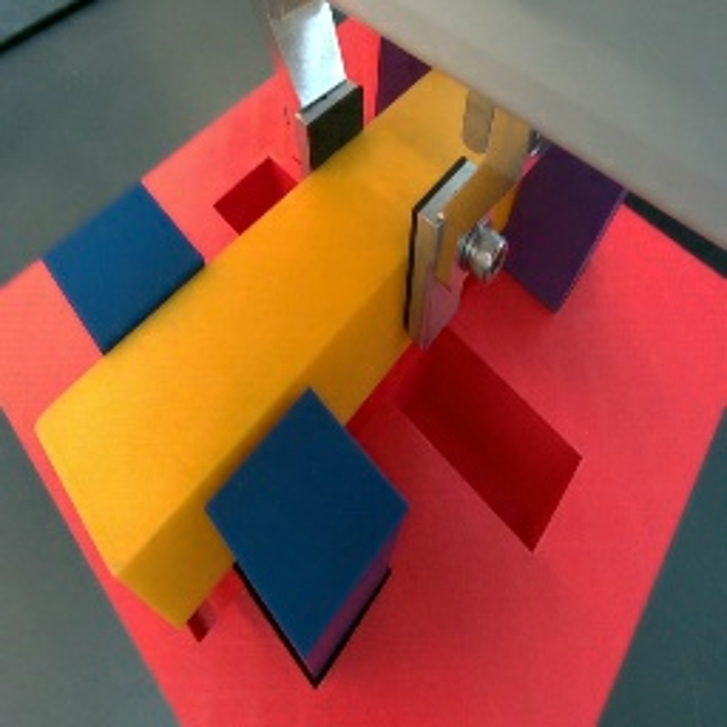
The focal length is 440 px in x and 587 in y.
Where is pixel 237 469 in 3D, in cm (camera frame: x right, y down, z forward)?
(-2.5, 1.7, 9.2)

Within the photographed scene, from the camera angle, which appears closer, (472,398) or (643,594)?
(643,594)

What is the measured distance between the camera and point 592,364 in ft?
0.555

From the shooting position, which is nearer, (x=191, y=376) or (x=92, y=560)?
(x=191, y=376)

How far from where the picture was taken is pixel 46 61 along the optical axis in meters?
0.316

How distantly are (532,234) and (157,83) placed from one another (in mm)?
274

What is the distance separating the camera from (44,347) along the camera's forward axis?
0.540ft

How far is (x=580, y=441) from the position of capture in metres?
0.157

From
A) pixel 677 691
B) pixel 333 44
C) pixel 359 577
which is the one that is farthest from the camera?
pixel 677 691

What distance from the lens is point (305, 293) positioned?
4.33 inches

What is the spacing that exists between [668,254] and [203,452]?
0.662ft

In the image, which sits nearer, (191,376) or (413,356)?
(191,376)

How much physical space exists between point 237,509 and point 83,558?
0.142 metres

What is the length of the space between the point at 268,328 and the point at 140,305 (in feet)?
0.105

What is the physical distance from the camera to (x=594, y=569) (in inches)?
5.50

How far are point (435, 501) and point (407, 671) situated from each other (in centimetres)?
4.0

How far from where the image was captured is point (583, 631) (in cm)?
13.2

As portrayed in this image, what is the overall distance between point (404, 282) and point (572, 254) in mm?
77

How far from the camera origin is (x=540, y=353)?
0.171 meters

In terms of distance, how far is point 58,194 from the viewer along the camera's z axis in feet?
0.877

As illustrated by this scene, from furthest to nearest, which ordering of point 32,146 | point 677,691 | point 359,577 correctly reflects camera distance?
point 32,146 → point 677,691 → point 359,577

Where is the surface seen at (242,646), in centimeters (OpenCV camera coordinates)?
(-3.3, 6.2, 12.8)

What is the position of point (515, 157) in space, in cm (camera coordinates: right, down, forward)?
(3.6, -3.4, 9.8)
